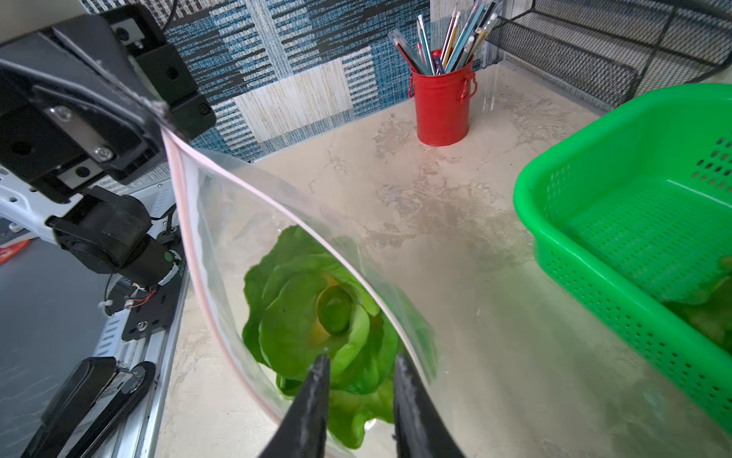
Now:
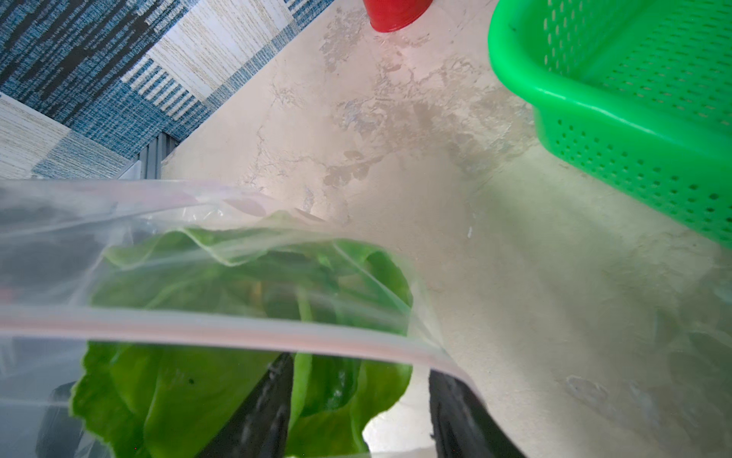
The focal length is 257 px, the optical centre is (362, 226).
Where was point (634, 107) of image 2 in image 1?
[595, 260]
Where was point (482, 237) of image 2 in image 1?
[487, 318]
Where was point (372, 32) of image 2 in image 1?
[417, 141]
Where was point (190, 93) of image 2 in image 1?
[252, 134]
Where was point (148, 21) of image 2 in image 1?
[245, 78]
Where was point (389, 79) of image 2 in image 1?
[427, 179]
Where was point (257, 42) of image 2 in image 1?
[319, 114]
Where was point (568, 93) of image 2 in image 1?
[560, 240]
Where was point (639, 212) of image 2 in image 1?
[597, 327]
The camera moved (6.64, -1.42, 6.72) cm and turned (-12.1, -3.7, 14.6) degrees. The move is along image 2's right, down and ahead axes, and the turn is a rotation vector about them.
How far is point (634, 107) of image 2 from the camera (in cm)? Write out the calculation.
In image 1: (595, 260)
Lens distortion: small, but non-square pixels can throw off triangulation
Depth ≈ 11.3 cm
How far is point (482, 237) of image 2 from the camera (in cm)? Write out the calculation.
In image 1: (487, 318)
Lens distortion: small
Corrected for the turn = (487, 318) rotated by (12.1, 3.7, -14.6) degrees = (515, 227)
Shift in x = 515 - 482 = 33 px
Pixels from centre = 515 - 362 = 153 px
Depth = (focal length · move right - pixels from centre · move ahead) / shift = (257 · 6.64 - 153 · 6.72) / 33 = (1706.48 - 1028.16) / 33 = 678.32 / 33 = 20.6 cm
